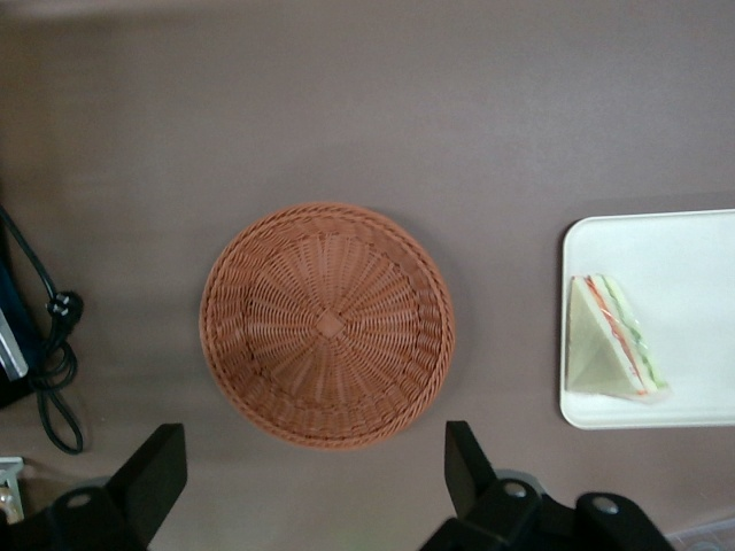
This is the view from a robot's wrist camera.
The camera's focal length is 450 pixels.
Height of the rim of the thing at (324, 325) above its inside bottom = 43 mm
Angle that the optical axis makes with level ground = 79°
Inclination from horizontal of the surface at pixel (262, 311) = 2°
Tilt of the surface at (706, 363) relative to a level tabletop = 0°
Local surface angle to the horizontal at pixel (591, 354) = 79°
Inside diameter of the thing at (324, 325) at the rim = 273 mm
